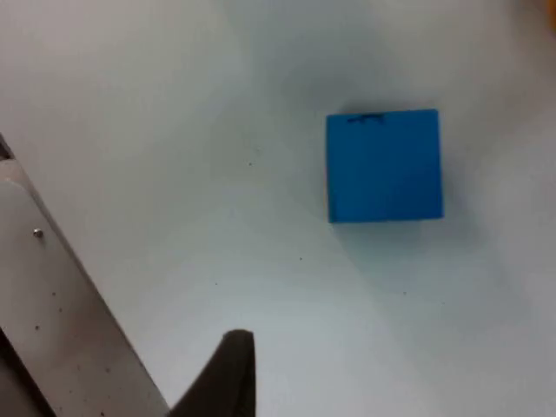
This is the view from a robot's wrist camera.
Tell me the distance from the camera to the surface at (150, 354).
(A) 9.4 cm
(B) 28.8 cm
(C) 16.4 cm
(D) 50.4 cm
(B) 28.8 cm
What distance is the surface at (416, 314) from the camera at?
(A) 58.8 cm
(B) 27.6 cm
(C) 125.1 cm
(B) 27.6 cm
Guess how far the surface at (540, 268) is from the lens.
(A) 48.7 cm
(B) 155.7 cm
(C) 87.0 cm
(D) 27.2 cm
(D) 27.2 cm
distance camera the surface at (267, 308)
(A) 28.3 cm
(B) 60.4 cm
(A) 28.3 cm
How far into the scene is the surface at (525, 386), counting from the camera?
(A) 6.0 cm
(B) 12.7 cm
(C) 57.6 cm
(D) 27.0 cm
(D) 27.0 cm
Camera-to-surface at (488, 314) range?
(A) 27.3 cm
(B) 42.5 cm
(A) 27.3 cm
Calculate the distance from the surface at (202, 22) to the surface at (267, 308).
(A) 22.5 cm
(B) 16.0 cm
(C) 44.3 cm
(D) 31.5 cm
(B) 16.0 cm
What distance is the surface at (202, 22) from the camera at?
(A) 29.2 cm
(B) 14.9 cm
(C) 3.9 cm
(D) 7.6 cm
(A) 29.2 cm
